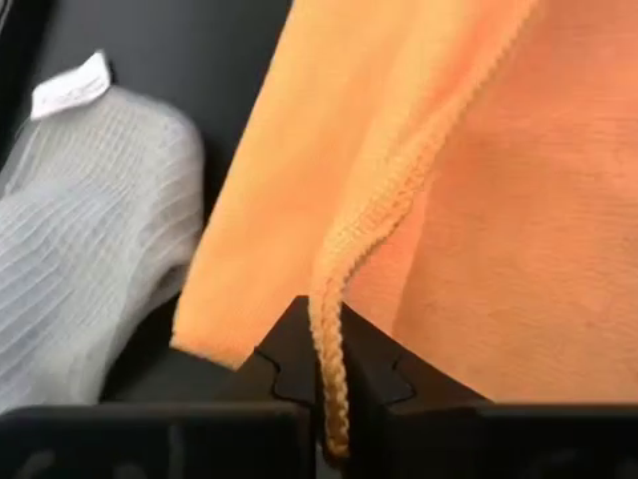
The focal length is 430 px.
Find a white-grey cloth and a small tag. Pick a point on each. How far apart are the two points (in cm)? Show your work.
White-grey cloth: at (81, 244), depth ≈ 20.2 cm
Small tag: at (79, 85), depth ≈ 25.1 cm
Offset in the image plane ≈ 9.6 cm
Depth offset = 25.1 - 20.2 = 4.9 cm
Total distance = sqrt(offset in the image plane^2 + depth offset^2) = sqrt(9.6^2 + 4.9^2) = 10.8 cm
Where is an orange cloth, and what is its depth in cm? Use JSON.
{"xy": [531, 277], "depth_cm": 11.4}
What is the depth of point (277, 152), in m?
0.15
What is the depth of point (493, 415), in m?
0.04
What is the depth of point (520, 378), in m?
0.11
